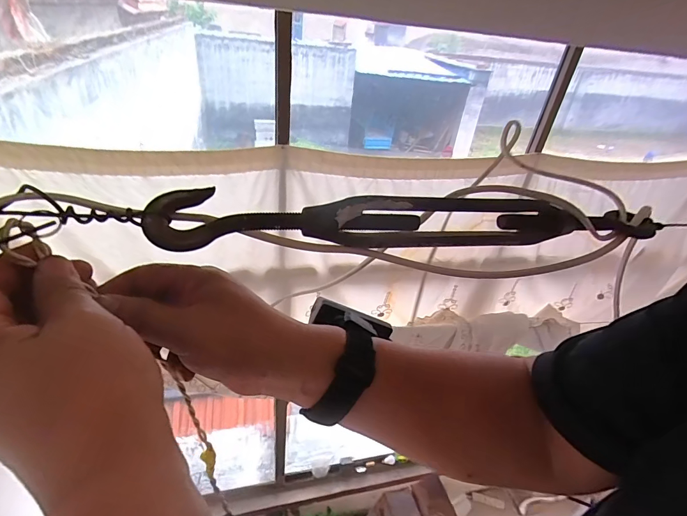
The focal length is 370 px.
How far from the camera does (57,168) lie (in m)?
0.884

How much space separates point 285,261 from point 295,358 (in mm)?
932

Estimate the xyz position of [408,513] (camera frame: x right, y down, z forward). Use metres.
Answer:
(0.082, 0.324, 0.463)

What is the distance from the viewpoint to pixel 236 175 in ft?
3.383

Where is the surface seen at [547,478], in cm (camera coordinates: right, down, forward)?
(15.3, 16.5, 27.3)

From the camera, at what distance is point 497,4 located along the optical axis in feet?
1.886

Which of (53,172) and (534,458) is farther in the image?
(53,172)

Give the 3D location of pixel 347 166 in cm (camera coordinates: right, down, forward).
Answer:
(1.2, -26.6, 106.0)

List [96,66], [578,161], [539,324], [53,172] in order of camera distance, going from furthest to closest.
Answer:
[96,66] → [539,324] → [578,161] → [53,172]

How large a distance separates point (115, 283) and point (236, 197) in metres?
0.887

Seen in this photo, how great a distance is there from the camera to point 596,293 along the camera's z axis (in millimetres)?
1609

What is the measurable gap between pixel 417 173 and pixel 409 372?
0.930 meters

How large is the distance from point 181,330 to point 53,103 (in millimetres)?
2046

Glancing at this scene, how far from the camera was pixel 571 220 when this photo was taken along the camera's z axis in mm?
272

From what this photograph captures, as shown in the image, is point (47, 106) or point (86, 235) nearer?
point (86, 235)

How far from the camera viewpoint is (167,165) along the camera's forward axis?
3.140 ft

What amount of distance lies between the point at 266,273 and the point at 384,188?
460mm

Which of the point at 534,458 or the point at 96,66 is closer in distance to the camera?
the point at 534,458

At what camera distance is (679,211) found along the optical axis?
1362mm

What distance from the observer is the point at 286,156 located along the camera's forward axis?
1006 millimetres

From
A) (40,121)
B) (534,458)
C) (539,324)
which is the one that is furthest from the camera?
(40,121)

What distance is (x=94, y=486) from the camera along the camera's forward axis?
135 millimetres

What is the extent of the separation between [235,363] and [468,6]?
2.086 ft
